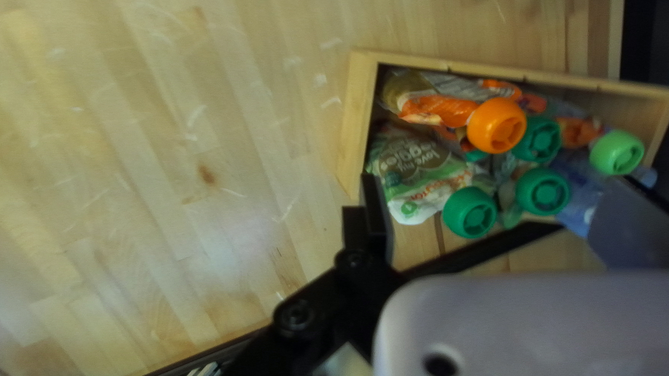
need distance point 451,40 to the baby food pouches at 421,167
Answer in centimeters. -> The estimated distance from the baby food pouches at 421,167 to point 451,40 is 15.1 centimetres.
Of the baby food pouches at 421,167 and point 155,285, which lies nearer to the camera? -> Of the baby food pouches at 421,167 and point 155,285, the lower depth value goes to the baby food pouches at 421,167.
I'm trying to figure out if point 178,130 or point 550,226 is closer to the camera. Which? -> Checking point 178,130 against point 550,226, the one with less depth is point 178,130.
